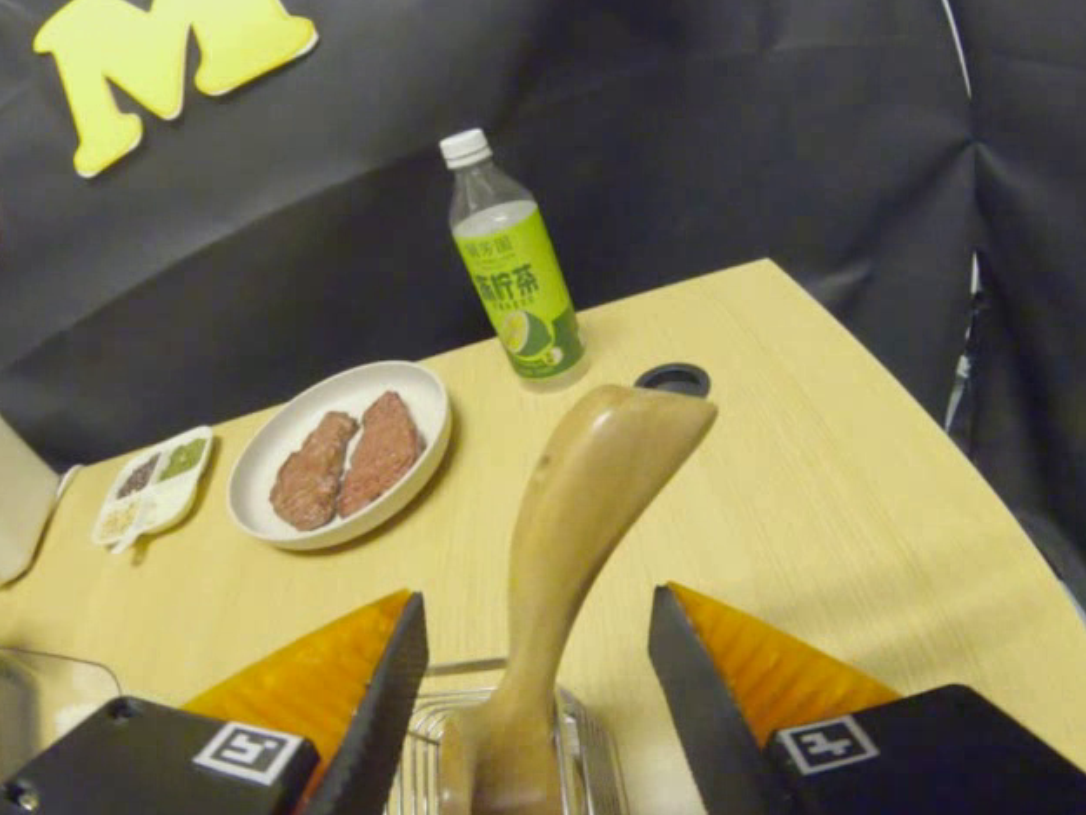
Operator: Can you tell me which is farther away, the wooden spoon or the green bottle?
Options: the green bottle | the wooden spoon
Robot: the green bottle
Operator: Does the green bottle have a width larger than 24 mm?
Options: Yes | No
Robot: Yes
